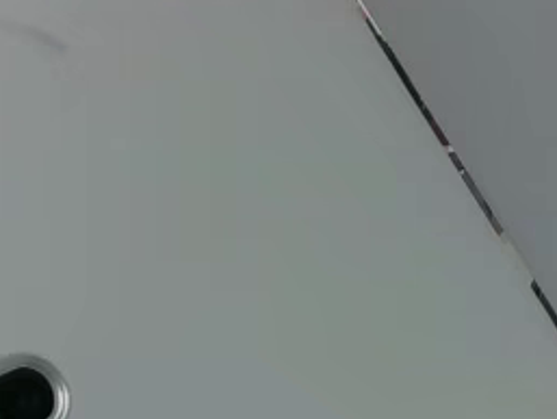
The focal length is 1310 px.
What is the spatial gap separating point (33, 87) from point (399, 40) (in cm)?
22.2

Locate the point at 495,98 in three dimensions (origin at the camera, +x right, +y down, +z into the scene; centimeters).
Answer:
(12.3, -6.2, 75.3)

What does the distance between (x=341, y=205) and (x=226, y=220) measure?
0.073 m

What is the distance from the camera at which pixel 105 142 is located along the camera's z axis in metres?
0.760

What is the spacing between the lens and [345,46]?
0.802m

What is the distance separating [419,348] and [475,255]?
0.069 m

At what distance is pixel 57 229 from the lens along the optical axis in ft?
2.462

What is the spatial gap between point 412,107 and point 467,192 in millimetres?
63

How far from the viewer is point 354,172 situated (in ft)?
2.630

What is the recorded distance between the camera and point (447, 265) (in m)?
0.817

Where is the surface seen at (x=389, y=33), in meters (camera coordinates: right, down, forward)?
(0.067, -0.106, 0.813)

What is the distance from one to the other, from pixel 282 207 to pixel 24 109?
16.1 centimetres

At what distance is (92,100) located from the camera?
2.488 ft

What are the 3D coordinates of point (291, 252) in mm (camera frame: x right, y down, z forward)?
(8, 26, 789)

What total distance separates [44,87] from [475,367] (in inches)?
12.37

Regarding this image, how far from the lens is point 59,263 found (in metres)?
0.750

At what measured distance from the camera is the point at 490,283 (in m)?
0.825

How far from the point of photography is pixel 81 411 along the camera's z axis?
2.465 feet
